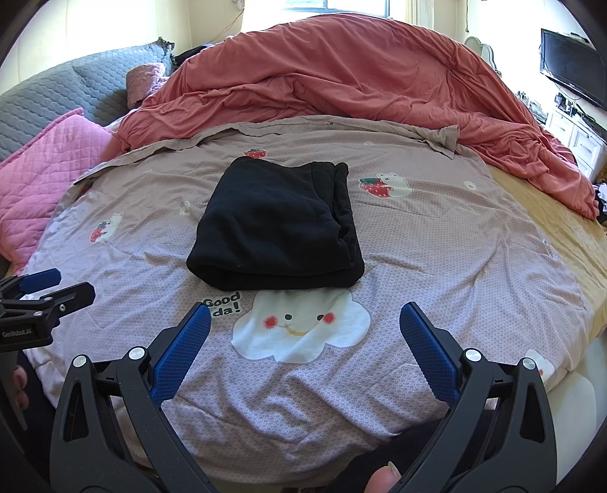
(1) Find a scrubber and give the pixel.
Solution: not found
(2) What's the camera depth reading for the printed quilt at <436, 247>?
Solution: 29.0 cm
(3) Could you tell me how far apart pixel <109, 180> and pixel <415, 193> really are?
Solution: 77.6 cm
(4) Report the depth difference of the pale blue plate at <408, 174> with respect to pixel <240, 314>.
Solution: not visible
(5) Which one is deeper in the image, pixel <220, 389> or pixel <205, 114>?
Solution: pixel <205, 114>
